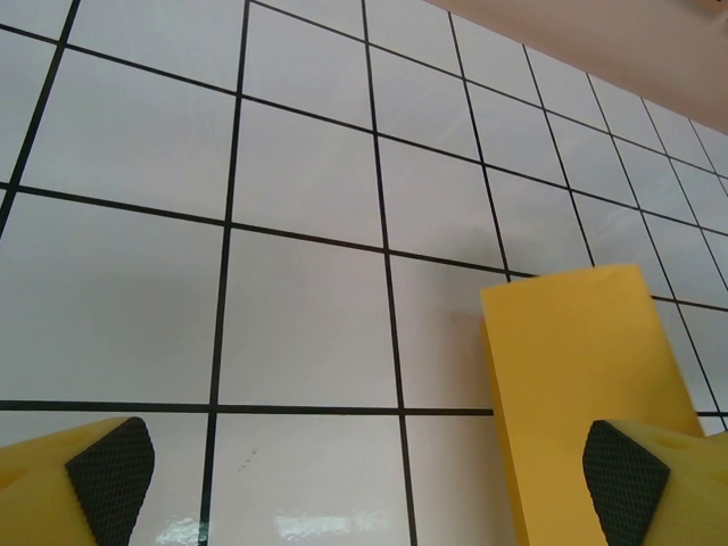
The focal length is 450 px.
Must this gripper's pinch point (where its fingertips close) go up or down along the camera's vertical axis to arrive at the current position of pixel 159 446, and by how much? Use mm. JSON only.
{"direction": "down", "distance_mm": 39}

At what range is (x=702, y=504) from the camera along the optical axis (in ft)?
0.208

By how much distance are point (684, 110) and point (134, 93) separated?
2.247 ft

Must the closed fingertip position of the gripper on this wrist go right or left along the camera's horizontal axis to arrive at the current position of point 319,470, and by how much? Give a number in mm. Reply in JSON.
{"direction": "left", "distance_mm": 22}

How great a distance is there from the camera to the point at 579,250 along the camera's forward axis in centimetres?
37.7

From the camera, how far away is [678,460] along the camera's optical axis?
7.2cm

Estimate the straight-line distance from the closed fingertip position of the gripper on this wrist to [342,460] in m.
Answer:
0.140

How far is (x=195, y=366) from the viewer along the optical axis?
211 mm

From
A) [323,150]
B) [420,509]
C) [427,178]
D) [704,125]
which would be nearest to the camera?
[420,509]

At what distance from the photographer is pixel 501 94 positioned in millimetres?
431

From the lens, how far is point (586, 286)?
0.228 meters

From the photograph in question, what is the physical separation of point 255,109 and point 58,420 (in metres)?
0.208

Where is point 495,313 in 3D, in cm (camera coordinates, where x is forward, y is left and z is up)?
(23.4, -6.9, -2.0)

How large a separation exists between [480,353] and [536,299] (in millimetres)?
68

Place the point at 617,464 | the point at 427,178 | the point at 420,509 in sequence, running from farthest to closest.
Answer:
the point at 427,178 > the point at 420,509 > the point at 617,464

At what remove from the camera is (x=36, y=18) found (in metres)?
0.254

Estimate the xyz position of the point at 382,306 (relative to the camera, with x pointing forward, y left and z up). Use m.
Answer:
(0.270, -0.012, -0.018)

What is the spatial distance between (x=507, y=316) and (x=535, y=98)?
319 millimetres

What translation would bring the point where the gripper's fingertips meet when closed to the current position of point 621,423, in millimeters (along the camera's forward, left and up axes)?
(-9, -48, 6)

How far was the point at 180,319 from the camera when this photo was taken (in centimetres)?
21.7

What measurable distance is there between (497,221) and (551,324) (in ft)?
0.461

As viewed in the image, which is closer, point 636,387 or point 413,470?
point 636,387

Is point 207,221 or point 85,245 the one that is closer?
point 85,245

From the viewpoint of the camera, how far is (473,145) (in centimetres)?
37.7

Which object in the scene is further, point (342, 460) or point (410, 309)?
point (410, 309)

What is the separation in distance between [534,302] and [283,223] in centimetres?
14.6

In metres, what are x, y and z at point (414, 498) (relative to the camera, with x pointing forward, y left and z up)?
(0.228, -0.027, -0.114)
